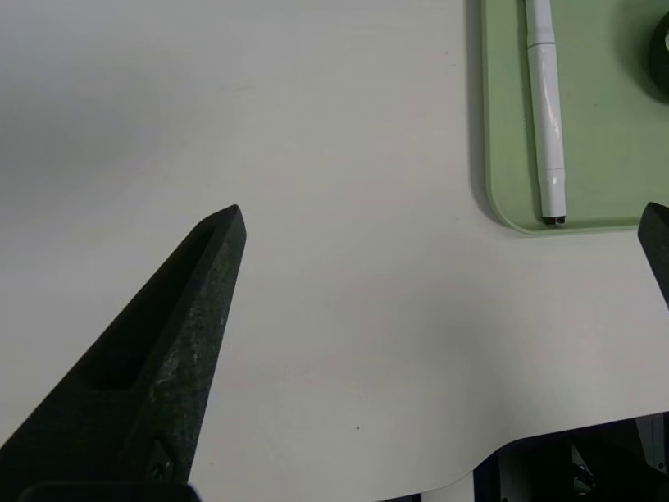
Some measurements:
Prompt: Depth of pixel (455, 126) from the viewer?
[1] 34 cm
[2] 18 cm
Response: 1

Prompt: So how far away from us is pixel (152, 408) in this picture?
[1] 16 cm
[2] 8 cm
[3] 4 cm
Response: 2

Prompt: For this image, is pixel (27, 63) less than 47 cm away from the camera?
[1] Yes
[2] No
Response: 1

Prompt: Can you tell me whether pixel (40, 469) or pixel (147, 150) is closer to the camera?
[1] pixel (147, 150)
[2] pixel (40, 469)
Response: 2

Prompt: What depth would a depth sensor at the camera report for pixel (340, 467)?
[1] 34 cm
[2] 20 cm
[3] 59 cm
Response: 1

